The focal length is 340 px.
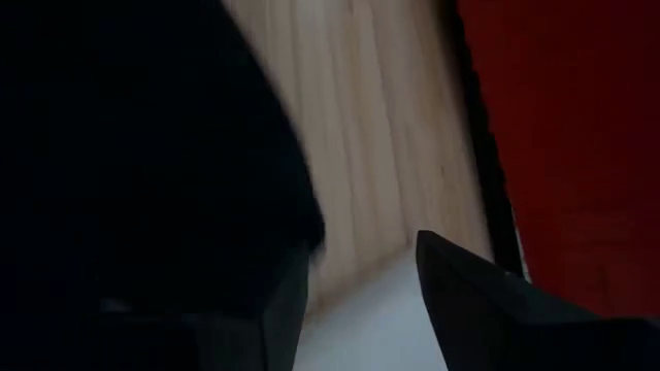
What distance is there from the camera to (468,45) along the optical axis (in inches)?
13.33

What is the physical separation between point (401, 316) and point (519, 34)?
262 millimetres

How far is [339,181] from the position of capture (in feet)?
0.85

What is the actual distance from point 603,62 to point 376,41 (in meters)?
0.18

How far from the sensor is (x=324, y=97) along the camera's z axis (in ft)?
0.88

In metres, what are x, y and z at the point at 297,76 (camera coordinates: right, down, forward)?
(-0.025, -0.085, 0.258)

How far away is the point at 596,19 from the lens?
0.25 m

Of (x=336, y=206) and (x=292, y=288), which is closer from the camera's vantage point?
(x=292, y=288)

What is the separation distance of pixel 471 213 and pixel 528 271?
0.07m

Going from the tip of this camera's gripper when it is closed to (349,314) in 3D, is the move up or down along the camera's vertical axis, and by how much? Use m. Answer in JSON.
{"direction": "down", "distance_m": 0.060}

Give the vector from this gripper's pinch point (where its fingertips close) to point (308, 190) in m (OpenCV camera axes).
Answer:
(-0.026, -0.016, 0.125)

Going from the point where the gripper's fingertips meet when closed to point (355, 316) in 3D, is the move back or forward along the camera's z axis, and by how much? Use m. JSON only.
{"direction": "forward", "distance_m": 0.096}

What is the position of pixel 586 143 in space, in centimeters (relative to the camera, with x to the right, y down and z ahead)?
(20.0, -3.4, 26.0)

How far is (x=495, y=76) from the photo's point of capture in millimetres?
316

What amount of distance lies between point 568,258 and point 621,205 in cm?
5.9

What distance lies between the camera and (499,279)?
0.07m

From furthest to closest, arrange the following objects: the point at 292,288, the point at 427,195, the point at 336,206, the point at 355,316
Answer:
the point at 427,195
the point at 336,206
the point at 355,316
the point at 292,288

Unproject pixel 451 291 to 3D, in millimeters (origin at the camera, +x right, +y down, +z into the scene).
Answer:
(29, 25, 81)

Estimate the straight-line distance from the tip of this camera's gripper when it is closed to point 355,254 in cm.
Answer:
15.0

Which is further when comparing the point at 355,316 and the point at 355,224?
the point at 355,224

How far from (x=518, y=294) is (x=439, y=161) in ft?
0.93

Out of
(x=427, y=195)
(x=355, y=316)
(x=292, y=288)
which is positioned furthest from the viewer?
(x=427, y=195)

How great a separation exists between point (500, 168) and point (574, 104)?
9.6 centimetres

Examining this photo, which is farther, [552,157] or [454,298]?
[552,157]

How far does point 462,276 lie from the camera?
7.5cm

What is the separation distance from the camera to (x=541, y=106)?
0.28m

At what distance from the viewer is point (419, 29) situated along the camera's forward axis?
0.36m
